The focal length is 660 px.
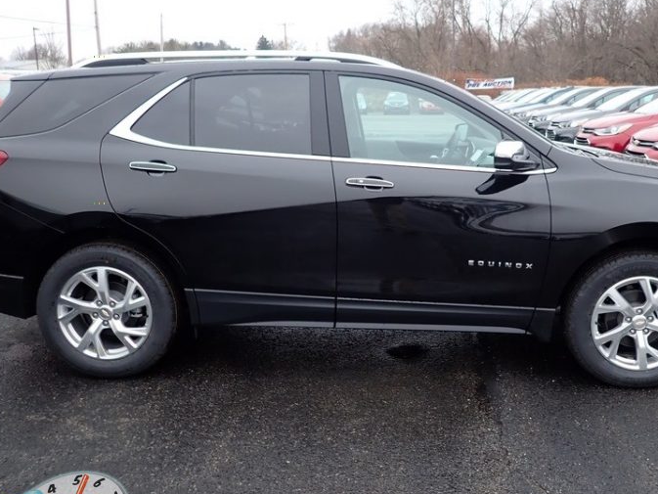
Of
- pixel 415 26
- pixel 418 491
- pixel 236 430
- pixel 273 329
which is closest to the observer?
pixel 418 491

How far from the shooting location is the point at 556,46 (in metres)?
60.3

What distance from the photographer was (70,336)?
389 cm

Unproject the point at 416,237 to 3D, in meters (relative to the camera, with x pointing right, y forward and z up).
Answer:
(0.47, 3.58, 0.05)

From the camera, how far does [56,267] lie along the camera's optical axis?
385 cm

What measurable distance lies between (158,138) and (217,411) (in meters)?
1.54

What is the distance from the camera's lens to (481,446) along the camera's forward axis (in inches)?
123

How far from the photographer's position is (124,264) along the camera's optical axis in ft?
12.4

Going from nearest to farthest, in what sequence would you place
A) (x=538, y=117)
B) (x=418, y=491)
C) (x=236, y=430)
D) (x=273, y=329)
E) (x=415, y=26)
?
(x=418, y=491), (x=236, y=430), (x=273, y=329), (x=538, y=117), (x=415, y=26)

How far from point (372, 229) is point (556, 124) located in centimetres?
1334

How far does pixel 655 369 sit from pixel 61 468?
10.0ft

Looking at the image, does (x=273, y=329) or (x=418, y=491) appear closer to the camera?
(x=418, y=491)

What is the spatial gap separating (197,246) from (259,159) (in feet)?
1.94

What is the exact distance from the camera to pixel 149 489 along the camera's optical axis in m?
2.90

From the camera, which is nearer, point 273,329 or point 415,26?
point 273,329

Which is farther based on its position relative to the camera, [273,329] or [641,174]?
[273,329]

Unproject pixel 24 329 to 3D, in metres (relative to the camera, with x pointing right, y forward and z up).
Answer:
(-2.13, 4.81, -0.57)

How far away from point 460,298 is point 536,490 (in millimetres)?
1139

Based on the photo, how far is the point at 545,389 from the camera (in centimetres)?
368

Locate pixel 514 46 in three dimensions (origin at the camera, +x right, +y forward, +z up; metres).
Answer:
(18.47, 63.93, 19.94)

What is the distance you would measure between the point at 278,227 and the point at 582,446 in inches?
74.5

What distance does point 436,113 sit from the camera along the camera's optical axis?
12.1 ft

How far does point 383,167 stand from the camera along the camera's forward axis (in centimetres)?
360
